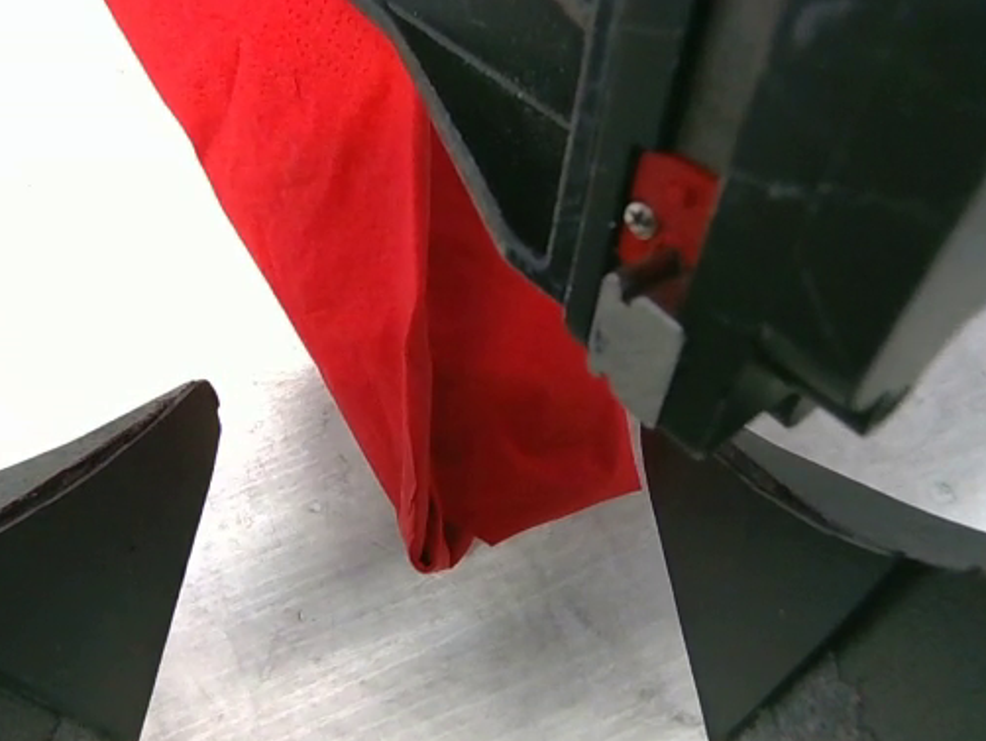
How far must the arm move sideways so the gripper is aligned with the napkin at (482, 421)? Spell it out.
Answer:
Right: one centimetre
